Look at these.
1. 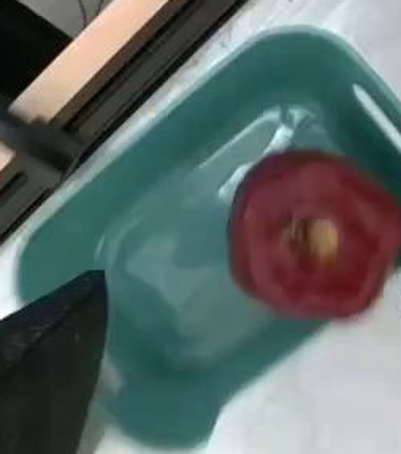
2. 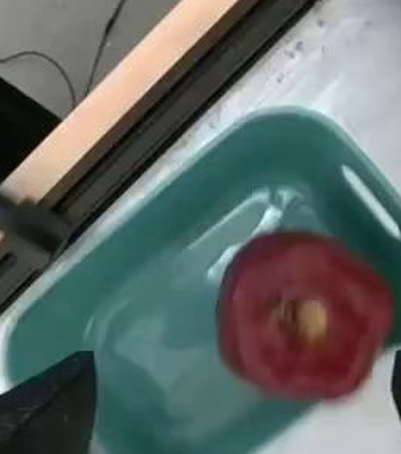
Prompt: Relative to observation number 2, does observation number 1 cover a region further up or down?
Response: down

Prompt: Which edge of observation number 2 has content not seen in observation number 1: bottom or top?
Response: top

